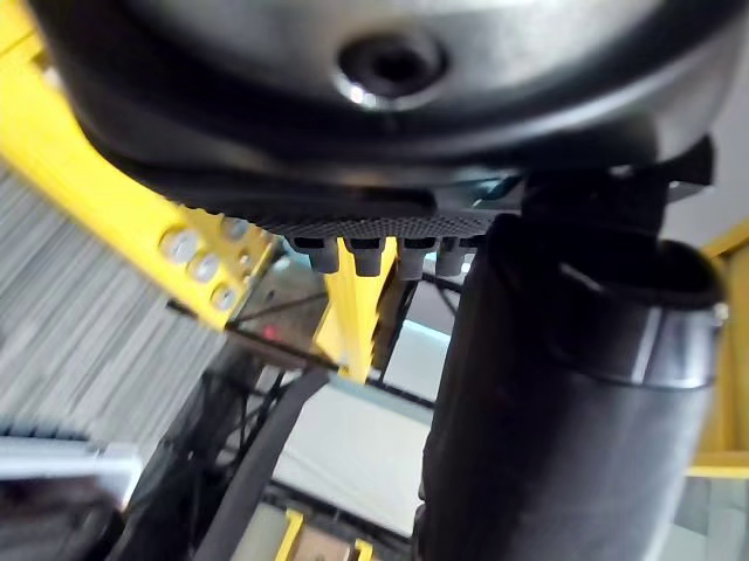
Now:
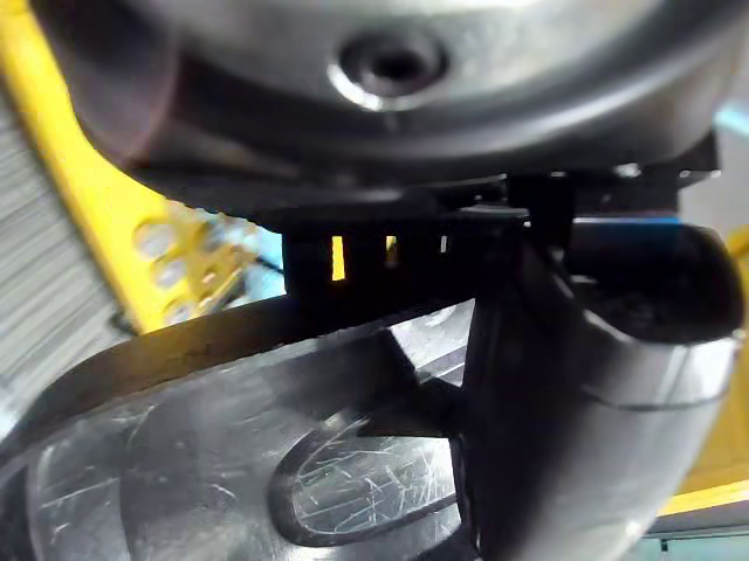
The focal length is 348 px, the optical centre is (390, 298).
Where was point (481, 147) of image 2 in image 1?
moved
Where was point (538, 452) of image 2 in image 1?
on the gripper
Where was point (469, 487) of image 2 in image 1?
on the gripper
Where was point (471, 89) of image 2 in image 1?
moved
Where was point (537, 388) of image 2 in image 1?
on the gripper
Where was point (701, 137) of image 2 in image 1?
on the gripper
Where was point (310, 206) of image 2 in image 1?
on the gripper
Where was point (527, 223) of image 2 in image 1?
moved
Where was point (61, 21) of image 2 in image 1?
on the gripper
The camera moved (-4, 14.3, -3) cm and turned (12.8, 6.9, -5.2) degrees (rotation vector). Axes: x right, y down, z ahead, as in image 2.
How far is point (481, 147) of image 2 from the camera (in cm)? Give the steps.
Match in image 1: it moved, so can't triangulate
Depth ≈ 4.7 cm
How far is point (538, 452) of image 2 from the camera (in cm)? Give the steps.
Match in image 1: it moves with the camera, so can't triangulate
Depth ≈ 6.4 cm
